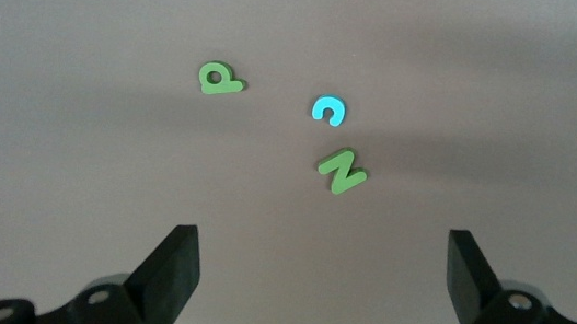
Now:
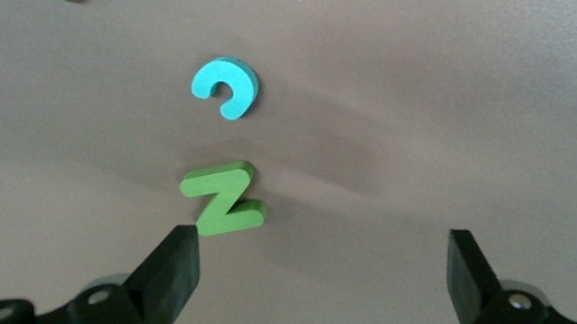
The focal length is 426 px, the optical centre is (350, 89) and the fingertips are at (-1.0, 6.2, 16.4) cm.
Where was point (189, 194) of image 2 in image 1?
[323, 172]
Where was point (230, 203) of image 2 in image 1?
[346, 171]
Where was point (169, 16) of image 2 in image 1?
[291, 83]
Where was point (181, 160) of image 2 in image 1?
[314, 155]
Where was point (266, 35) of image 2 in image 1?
[341, 78]
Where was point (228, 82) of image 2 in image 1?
[330, 107]
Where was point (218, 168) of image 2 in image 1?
[335, 154]
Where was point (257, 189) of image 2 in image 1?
[358, 161]
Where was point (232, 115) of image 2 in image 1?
[336, 123]
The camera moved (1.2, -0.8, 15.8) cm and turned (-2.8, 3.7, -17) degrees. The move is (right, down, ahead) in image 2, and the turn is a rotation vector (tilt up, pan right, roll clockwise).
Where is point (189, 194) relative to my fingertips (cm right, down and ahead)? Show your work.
Same point in image 1: (323, 172)
Lens distortion: small
Corrected for the turn = (323, 172) rotated by (2.8, -3.7, 17) degrees = (276, 136)
Parallax in x = 276 - 189 = 87 px
Pixels from centre = 276 - 350 = -74 px
Depth = (focal length · move right - pixels from centre · move ahead) / parallax = (426 · 1.2 - (-74) · 15.8) / 87 = (511.2 - (-1169.2)) / 87 = 1680.4 / 87 = 19.3 cm
Right of the camera = (x - centre x) · depth / focal length = (189 - 350) · 19.3 / 426 = -7.3 cm
Down from the camera = (y - centre y) · depth / focal length = (194 - 89) · 19.3 / 426 = 4.8 cm
From the fingertips = (right, down, depth) - fingertips = (-7.3, 4.8, 19.3) - (-1.0, 6.2, 16.4) = (-6.3, -1.4, 2.9) cm
Would the fingertips close on that exact spot? no
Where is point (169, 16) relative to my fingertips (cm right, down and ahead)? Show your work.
Same point in image 1: (291, 83)
Lens distortion: small
Corrected for the turn = (291, 83) rotated by (2.8, -3.7, 17) degrees = (270, 41)
Parallax in x = 270 - 169 = 101 px
Pixels from centre = 270 - 350 = -80 px
Depth = (focal length · move right - pixels from centre · move ahead) / parallax = (426 · 1.2 - (-80) · 15.8) / 101 = (511.2 - (-1264)) / 101 = 1775.2 / 101 = 17.6 cm
Right of the camera = (x - centre x) · depth / focal length = (169 - 350) · 17.6 / 426 = -7.5 cm
Down from the camera = (y - centre y) · depth / focal length = (16 - 89) · 17.6 / 426 = -3.0 cm
From the fingertips = (right, down, depth) - fingertips = (-7.5, -3.0, 17.6) - (-1.0, 6.2, 16.4) = (-6.5, -9.2, 1.2) cm
Would the fingertips close on that exact spot? no
